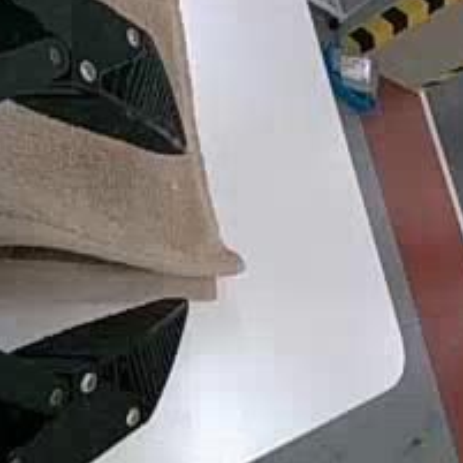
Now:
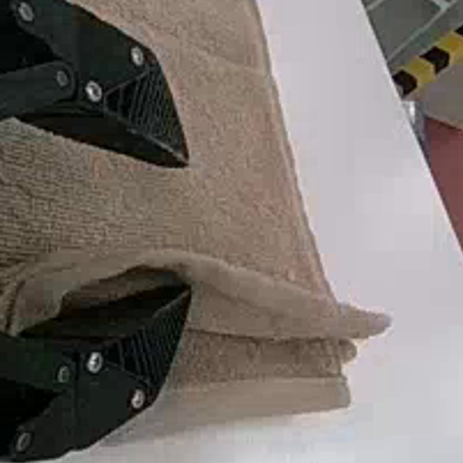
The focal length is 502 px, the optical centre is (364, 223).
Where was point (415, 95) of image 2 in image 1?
[372, 54]
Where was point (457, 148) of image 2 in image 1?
[410, 113]
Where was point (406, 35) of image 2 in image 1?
out of view
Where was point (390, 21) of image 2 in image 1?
out of view
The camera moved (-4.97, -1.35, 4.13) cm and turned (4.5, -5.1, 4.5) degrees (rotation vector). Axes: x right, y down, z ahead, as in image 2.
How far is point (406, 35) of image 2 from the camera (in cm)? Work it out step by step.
Same point in image 1: out of view, so can't triangulate
Depth ≈ 235.3 cm
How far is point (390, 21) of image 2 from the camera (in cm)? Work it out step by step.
Same point in image 1: out of view, so can't triangulate
Depth ≈ 240.6 cm
